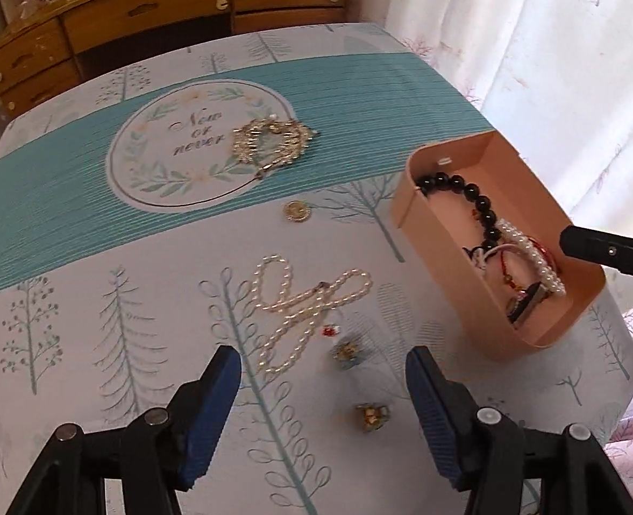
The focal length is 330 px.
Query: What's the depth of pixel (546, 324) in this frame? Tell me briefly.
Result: The camera sees pixel (546, 324) at a depth of 22.5cm.
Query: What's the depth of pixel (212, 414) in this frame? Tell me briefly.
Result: The camera sees pixel (212, 414) at a depth of 8.5cm.
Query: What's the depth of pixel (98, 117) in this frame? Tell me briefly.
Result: The camera sees pixel (98, 117) at a depth of 32.5cm.
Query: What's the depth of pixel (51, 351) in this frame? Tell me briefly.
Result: The camera sees pixel (51, 351) at a depth of 19.3cm.
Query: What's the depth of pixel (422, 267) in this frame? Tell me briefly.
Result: The camera sees pixel (422, 267) at a depth of 24.6cm.
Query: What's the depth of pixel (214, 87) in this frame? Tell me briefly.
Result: The camera sees pixel (214, 87) at a depth of 35.0cm.
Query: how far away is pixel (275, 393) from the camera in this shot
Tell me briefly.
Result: The camera sees pixel (275, 393) at a depth of 19.8cm.
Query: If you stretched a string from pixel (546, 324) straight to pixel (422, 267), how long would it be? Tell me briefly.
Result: The real-world distance between pixel (546, 324) and pixel (422, 267) is approximately 12.4cm.
